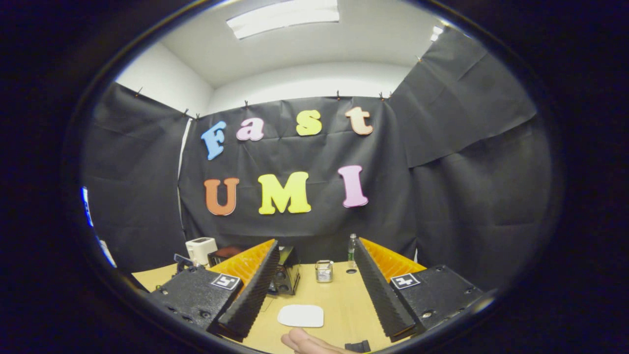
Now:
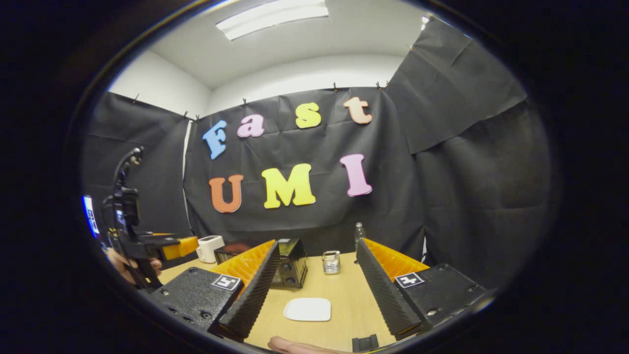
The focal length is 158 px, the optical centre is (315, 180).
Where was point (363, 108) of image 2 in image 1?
[365, 119]
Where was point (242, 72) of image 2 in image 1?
[246, 72]
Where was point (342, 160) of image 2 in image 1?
[340, 171]
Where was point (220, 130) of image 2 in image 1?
[219, 130]
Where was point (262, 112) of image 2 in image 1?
[263, 116]
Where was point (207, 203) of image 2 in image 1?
[201, 205]
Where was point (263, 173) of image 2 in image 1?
[260, 178]
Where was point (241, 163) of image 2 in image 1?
[238, 167]
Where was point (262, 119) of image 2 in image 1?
[262, 123]
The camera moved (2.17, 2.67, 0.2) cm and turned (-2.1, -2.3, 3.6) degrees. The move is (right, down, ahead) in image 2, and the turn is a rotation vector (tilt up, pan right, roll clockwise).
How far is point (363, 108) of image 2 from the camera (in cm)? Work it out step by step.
Same point in image 1: (365, 119)
Lens distortion: too large to triangulate
Depth by eye: about 118.1 cm
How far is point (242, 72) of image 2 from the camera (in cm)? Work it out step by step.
Same point in image 1: (246, 72)
Lens distortion: too large to triangulate
Depth by eye: about 204.4 cm
